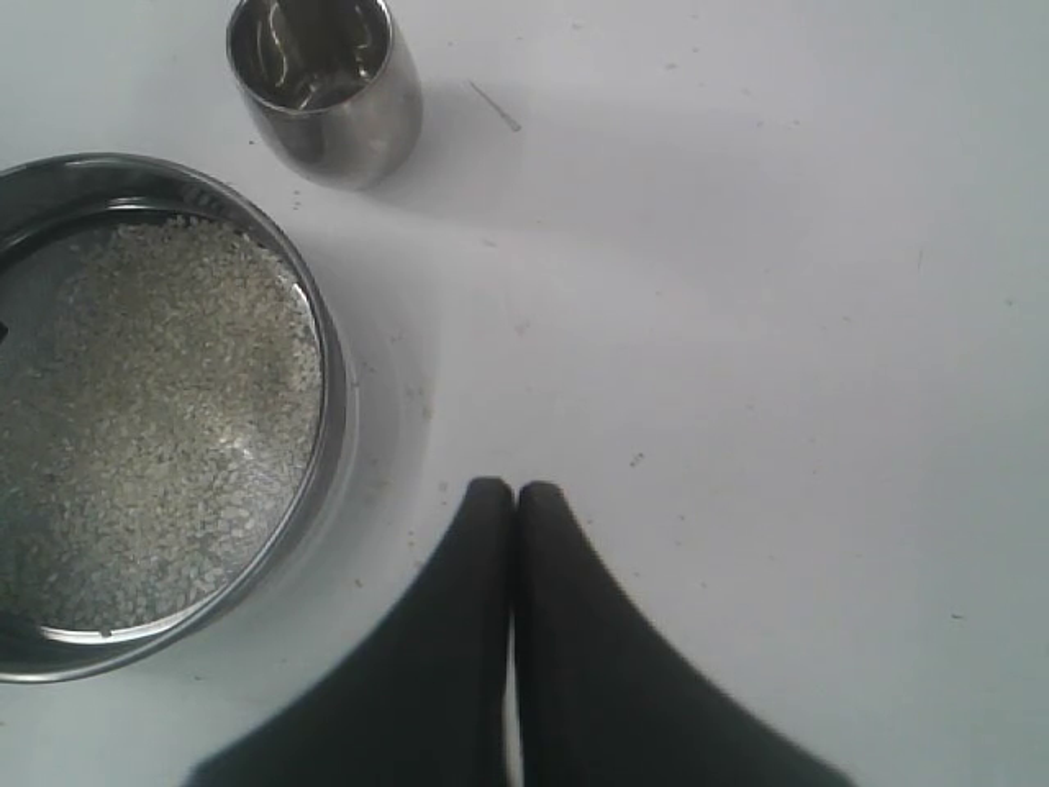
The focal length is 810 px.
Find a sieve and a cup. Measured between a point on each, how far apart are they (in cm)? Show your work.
Sieve: pixel (338, 410), depth ≈ 36.7 cm
Cup: pixel (323, 72), depth ≈ 40.5 cm
Gap across the image ≈ 16.7 cm
Depth gap = 40.5 − 36.7 = 3.8 cm
Straight-line distance = √(gap across the image² + depth gap²) = √(16.7² + 3.8²) = 17.1 cm
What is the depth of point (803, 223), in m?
0.400
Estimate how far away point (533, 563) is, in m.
0.093
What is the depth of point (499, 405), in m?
0.382
